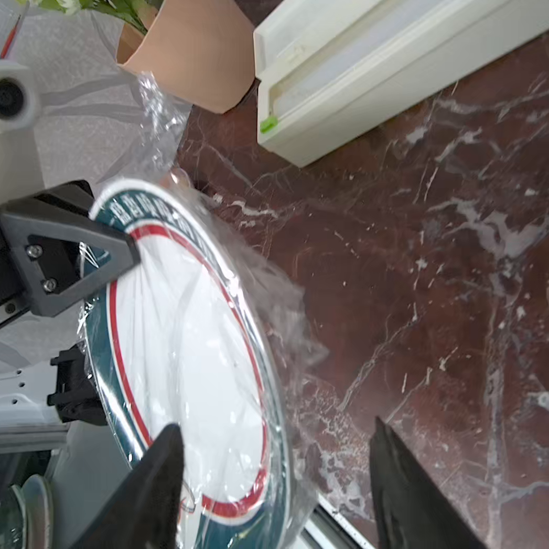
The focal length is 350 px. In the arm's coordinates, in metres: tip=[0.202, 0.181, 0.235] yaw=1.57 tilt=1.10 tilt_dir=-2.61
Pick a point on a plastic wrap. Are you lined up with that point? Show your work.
Plastic wrap: at (196, 335)
Going straight down, the gripper lands at: (510, 418)
Error right in the picture ≈ -0.081 m
Error up in the picture ≈ 0.037 m
Picture right, in the arm's axes = (cos(yaw), sin(yaw)) = (cos(1.57), sin(1.57)) = (0.001, 1.000)
Picture up, in the arm's axes = (-sin(yaw), cos(yaw)) = (-1.000, 0.001)
Move = error right * picture right + error up * picture up = -0.081 * (0.001, 1.000) + 0.037 * (-1.000, 0.001) = (-0.037, -0.081) m
New position = tip + move = (0.202, 0.181) + (-0.037, -0.081) = (0.165, 0.100) m
Distance to move = sqrt((-0.037)^2 + (-0.081)^2) = 0.089 m
Lined up (within 0.02 m)? 0.089 >= 0.02, so no
